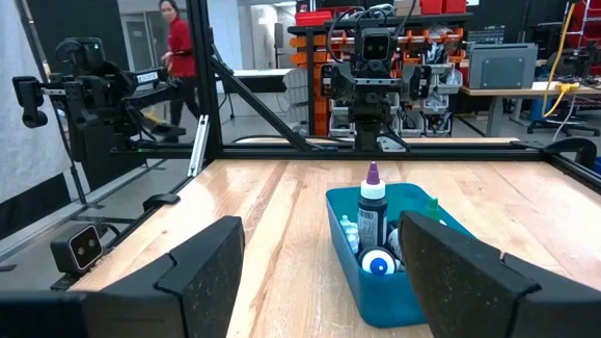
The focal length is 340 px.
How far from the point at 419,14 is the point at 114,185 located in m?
2.674

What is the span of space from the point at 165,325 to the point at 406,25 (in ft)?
7.503

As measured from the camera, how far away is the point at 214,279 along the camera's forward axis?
0.073 m

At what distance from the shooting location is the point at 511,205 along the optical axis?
1.737 feet

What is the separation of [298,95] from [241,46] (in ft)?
7.353

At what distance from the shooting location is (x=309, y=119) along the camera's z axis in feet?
8.546

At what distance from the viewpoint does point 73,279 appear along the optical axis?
1.270ft

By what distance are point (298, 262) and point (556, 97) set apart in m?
2.310

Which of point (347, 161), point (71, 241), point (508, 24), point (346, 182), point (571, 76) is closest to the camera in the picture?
point (71, 241)

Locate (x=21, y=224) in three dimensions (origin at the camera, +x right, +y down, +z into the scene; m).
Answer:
(-1.820, 0.358, 2.107)

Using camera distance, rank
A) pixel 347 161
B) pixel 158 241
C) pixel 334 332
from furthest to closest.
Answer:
pixel 347 161, pixel 158 241, pixel 334 332

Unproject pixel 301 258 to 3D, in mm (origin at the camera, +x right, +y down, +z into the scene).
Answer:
(1, 111, 421)

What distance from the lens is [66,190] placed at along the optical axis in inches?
95.46

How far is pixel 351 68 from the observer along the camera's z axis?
601 mm

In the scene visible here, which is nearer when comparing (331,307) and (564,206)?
(331,307)

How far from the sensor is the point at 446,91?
2.095 metres

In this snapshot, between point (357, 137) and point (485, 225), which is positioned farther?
point (357, 137)

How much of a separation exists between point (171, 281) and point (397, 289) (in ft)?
0.898

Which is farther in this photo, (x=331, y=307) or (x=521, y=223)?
(x=521, y=223)

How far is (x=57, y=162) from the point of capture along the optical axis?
7.574ft

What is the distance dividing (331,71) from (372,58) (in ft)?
0.260

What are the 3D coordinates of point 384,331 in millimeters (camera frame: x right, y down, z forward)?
(77, 149, 312)

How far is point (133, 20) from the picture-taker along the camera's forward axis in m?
3.653
